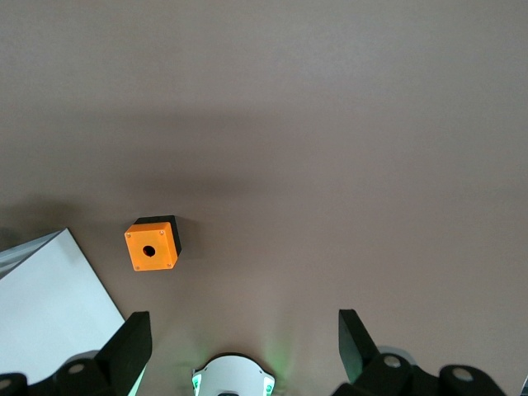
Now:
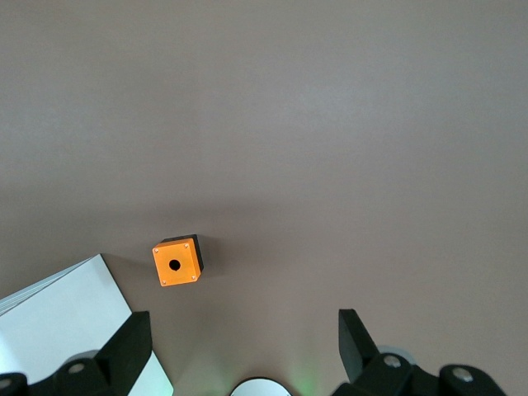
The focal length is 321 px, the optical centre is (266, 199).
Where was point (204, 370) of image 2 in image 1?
[178, 344]
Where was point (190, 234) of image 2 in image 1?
[167, 215]
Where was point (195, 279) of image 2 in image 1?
[171, 266]
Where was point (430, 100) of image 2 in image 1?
[450, 90]
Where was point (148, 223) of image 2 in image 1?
[121, 199]
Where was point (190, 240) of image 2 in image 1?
[167, 225]
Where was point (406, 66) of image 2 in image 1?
[431, 46]
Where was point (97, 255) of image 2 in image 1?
[64, 230]
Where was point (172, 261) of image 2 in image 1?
[146, 247]
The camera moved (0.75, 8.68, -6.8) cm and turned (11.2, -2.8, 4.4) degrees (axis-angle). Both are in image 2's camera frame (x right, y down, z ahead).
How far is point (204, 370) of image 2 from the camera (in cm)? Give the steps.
Same point in image 1: (178, 344)
Lens distortion: small
Without the rotation = (178, 344) rotated by (-11.2, 2.8, -4.4) degrees = (200, 432)
Disparity in y = 432 - 370 = 62 px
Pixels from centre = 432 - 199 = 233 px
Depth = (focal length * move down - pixels from centre * move ahead) / disparity = (321 * 8.68 - 233 * (-6.8)) / 62 = (2786.28 - (-1584.4)) / 62 = 4370.68 / 62 = 70.5 cm
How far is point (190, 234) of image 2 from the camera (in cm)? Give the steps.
Same point in image 1: (167, 215)
Lens distortion: small
Without the rotation = (167, 215) rotated by (-11.2, 2.8, -4.4) degrees = (185, 286)
Disparity in y = 286 - 234 = 52 px
Pixels from centre = 286 - 199 = 87 px
Depth = (focal length * move down - pixels from centre * move ahead) / disparity = (321 * 8.68 - 87 * (-6.8)) / 52 = (2786.28 - (-591.6)) / 52 = 3377.88 / 52 = 65.0 cm
